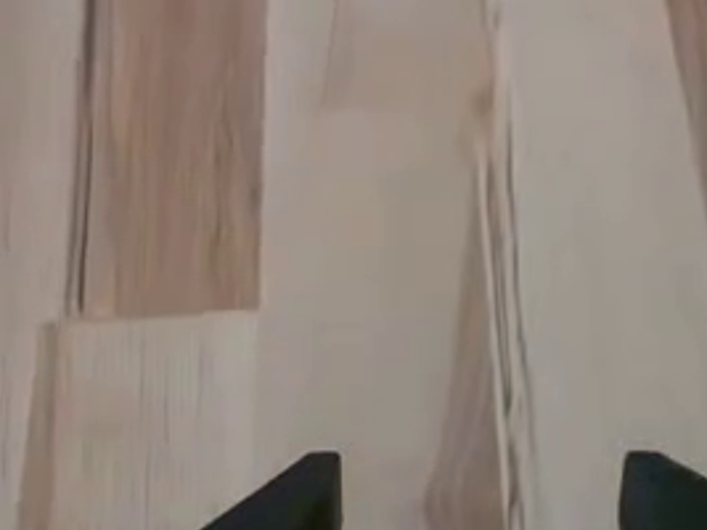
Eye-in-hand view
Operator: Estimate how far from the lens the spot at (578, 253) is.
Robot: 6 inches
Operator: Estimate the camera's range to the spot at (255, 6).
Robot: 8 inches
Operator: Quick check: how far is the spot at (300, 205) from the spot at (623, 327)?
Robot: 3 inches
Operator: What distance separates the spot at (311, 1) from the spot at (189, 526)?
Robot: 5 inches
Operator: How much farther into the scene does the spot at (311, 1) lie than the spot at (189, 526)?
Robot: 2 inches
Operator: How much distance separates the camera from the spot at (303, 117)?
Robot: 7 inches
